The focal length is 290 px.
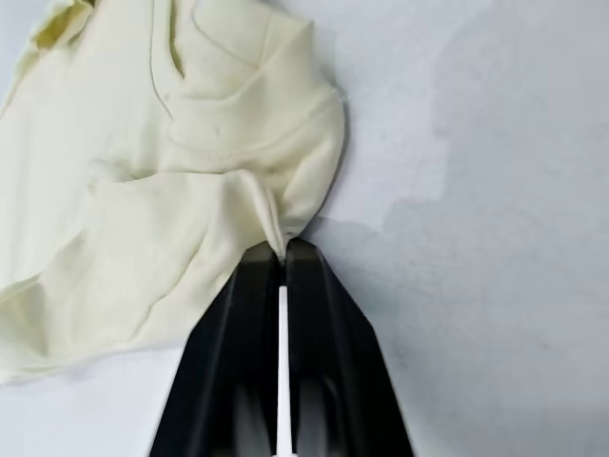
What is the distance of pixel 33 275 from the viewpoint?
18.8 centimetres

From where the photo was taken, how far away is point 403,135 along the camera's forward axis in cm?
8.6

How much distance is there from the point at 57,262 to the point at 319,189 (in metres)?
0.17

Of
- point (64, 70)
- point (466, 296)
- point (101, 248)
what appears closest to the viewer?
point (466, 296)

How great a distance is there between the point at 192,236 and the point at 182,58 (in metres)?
0.08

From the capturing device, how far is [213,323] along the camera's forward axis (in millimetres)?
64

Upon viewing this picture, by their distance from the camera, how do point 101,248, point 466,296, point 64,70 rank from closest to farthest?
point 466,296 < point 101,248 < point 64,70

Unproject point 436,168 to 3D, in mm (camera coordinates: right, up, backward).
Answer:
(37, 21, -81)

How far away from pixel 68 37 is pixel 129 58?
0.11 m

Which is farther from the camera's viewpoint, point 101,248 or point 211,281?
point 101,248

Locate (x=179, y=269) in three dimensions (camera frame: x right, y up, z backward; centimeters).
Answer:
(-4.9, -1.1, -11.4)

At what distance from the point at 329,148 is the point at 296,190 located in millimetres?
17

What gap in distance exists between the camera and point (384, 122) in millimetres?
90

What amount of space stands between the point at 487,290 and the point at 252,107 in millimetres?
89

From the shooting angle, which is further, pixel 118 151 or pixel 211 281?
pixel 118 151

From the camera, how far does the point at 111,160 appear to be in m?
0.17

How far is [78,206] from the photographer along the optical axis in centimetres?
18.1

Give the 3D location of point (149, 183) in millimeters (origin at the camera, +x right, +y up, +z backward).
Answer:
(-66, 25, -124)

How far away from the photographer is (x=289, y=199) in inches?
3.63

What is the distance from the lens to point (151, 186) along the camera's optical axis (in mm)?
123

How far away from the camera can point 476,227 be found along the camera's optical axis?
0.247 feet

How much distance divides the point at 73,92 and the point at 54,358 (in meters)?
0.19

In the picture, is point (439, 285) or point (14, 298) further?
point (14, 298)
